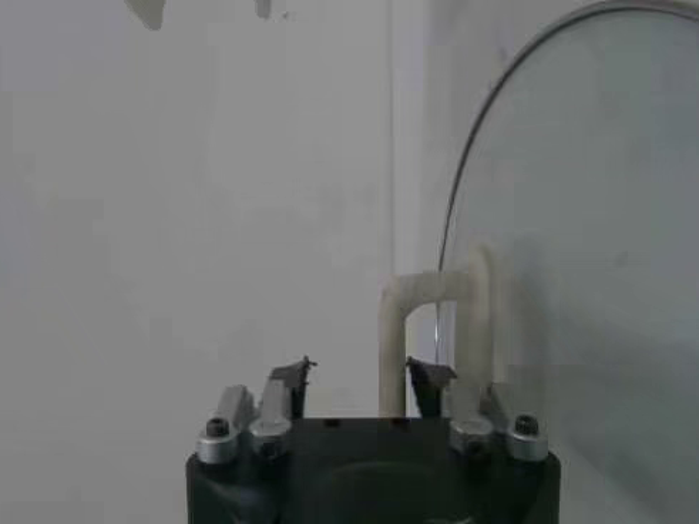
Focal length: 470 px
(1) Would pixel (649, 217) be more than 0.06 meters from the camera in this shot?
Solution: Yes.
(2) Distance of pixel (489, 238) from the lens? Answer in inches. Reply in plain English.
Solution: Pixel (489, 238) appears at a camera distance of 10.1 inches.
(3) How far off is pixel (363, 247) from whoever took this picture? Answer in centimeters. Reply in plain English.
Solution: The distance from the camera to pixel (363, 247) is 55.1 centimeters.
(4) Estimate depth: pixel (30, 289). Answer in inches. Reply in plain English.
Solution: Pixel (30, 289) appears at a camera distance of 19.6 inches.
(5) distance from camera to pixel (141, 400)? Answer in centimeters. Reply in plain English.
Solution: Pixel (141, 400) lies at roughly 50.9 centimeters from the camera.
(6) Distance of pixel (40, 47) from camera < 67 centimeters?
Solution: Yes.
